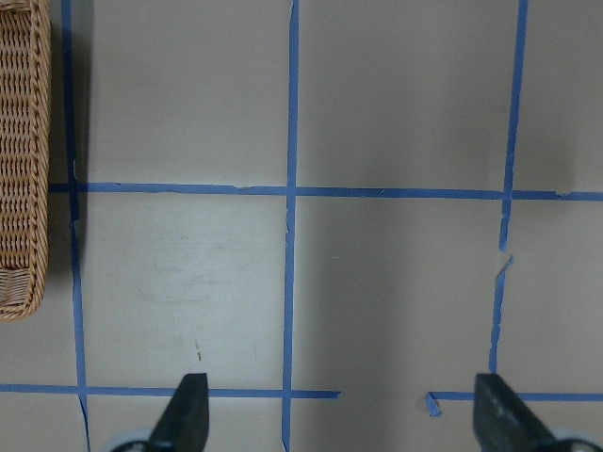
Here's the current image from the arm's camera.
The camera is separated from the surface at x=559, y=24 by 46.2 cm.
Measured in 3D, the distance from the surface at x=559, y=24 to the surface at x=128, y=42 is 45.6 cm.
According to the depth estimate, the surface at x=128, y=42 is 46.0 cm from the camera.
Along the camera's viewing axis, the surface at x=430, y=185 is 48.2 cm out.
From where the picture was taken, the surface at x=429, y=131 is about 47.5 cm away.
